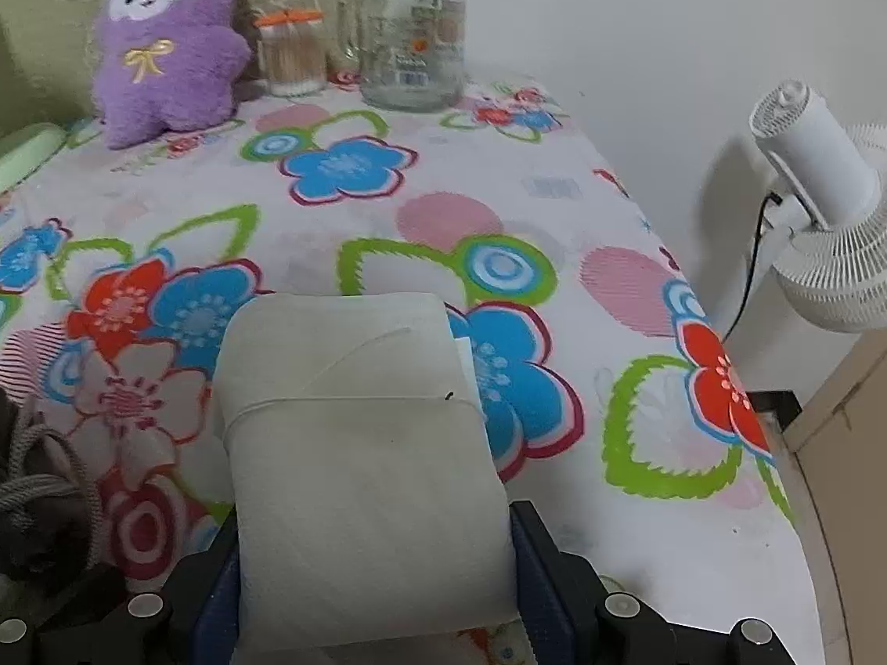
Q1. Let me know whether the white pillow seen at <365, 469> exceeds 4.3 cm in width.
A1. yes

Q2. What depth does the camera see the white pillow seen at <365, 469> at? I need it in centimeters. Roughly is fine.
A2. 10 cm

